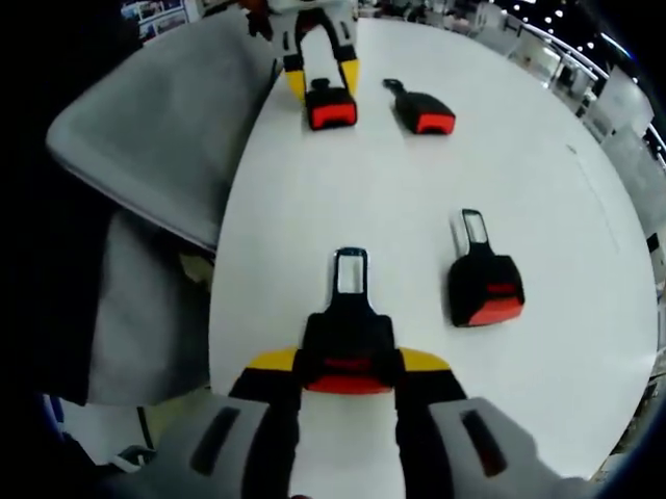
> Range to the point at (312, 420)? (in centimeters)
11.0 cm.
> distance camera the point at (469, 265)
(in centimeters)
12.3 cm.
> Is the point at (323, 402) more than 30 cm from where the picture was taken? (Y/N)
N.
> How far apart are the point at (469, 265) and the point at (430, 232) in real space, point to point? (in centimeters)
4.3 cm.
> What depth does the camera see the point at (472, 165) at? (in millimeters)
184 mm.
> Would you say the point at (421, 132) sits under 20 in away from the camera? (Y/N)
Y.
